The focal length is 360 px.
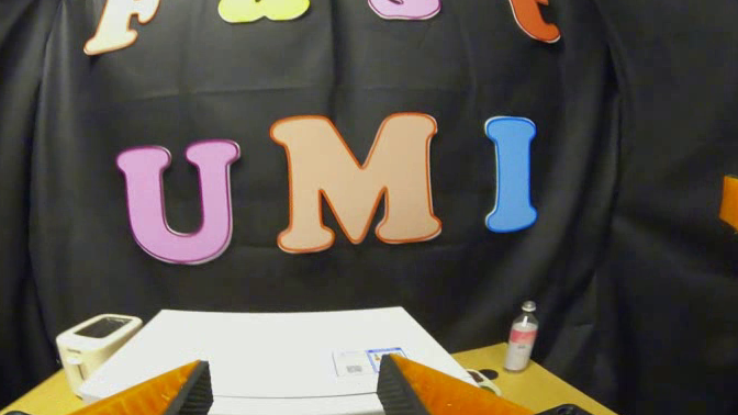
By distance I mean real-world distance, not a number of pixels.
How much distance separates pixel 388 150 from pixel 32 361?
1.094 metres

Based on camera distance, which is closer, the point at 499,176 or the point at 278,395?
the point at 278,395

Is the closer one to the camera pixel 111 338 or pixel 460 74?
pixel 111 338

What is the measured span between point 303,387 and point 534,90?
2.933 feet

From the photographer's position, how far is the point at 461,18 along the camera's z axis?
775 millimetres

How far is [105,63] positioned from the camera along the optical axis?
0.631 metres

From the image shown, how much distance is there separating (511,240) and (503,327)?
0.839 ft

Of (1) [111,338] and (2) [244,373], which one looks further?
(1) [111,338]

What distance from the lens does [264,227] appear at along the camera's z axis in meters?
0.705

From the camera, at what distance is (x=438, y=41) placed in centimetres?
76.0

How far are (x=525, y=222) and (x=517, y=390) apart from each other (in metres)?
0.441

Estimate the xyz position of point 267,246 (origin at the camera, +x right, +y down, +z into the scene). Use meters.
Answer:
(-0.210, 0.094, 0.708)

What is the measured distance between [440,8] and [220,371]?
3.179 feet

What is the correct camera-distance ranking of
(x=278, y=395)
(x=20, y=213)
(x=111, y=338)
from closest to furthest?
(x=278, y=395) < (x=111, y=338) < (x=20, y=213)

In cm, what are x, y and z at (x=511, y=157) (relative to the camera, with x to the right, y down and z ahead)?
(34.9, -13.2, 79.6)

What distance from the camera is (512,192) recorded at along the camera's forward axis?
0.802 meters

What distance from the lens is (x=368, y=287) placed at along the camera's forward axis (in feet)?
2.459

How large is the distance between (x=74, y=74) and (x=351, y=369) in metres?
0.981

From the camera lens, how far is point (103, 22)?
62.3 cm

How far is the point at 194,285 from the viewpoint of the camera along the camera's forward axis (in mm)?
685

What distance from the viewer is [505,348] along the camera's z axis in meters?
0.811

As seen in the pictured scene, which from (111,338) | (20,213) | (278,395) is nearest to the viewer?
(278,395)

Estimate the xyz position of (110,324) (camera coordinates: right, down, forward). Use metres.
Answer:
(-0.502, 0.277, 0.527)
